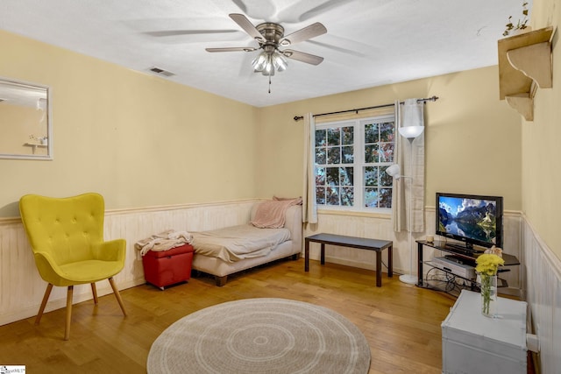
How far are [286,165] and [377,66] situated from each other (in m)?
2.24

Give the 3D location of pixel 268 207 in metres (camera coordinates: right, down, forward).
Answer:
(-0.20, 0.34, 4.99)

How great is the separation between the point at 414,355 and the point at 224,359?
4.46 feet

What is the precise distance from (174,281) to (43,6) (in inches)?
113

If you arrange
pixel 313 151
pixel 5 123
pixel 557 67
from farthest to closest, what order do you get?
pixel 313 151 > pixel 5 123 > pixel 557 67

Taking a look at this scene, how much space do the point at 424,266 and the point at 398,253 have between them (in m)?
0.36

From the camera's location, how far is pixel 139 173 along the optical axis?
3752 mm

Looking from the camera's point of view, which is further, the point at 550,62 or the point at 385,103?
the point at 385,103

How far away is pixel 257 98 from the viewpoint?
4.95m

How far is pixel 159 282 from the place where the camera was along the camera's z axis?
3.46 metres

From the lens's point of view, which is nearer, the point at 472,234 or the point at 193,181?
the point at 472,234

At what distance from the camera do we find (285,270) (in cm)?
429

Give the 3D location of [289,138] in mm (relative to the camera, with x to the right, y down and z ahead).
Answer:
(158, -830, 5168)

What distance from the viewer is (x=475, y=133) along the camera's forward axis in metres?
3.53

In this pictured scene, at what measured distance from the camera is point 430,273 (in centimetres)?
385

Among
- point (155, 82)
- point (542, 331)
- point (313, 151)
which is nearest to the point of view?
point (542, 331)

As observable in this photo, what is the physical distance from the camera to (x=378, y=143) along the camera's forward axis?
14.2ft

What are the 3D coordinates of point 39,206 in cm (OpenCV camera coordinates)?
(-223, 18, 278)

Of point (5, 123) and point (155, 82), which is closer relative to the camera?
point (5, 123)

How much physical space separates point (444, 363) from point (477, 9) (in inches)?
100

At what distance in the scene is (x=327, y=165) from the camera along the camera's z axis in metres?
4.82

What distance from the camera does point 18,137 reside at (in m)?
2.78

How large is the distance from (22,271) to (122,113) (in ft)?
6.30
